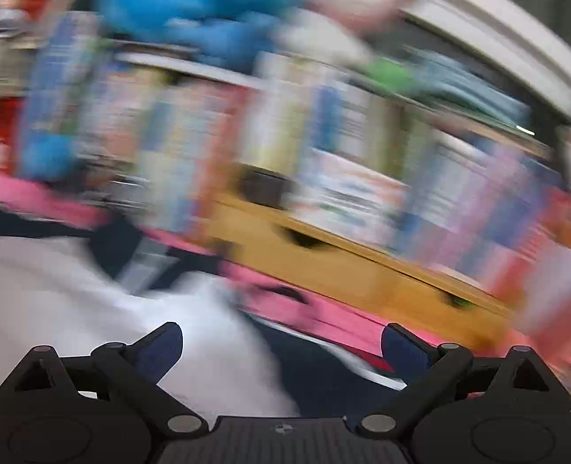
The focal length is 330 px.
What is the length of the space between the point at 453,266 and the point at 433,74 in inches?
11.61

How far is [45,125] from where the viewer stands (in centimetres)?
39.9

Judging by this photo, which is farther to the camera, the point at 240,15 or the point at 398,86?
the point at 398,86

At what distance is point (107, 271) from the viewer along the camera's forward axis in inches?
12.21

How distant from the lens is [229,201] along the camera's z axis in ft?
1.41

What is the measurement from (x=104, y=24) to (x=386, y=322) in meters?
0.60

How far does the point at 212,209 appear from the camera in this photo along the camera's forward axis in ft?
1.42

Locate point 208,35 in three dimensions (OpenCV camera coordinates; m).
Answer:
(-0.106, -0.274, 0.400)

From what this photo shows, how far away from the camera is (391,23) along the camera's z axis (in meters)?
0.48

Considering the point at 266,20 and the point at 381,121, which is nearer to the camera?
the point at 266,20

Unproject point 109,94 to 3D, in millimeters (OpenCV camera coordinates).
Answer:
(-257, -205, 414)

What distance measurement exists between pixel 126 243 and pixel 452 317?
0.45m

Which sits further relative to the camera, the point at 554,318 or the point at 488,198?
the point at 488,198

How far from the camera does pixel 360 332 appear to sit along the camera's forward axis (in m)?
0.40

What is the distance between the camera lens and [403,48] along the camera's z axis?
485mm

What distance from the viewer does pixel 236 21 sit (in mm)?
396

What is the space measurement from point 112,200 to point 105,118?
0.412 feet

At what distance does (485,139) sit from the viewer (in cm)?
41.3

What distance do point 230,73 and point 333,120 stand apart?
6.13 inches

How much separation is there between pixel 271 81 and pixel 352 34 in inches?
6.41

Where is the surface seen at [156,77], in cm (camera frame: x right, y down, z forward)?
(-18.2, -22.2, 41.5)
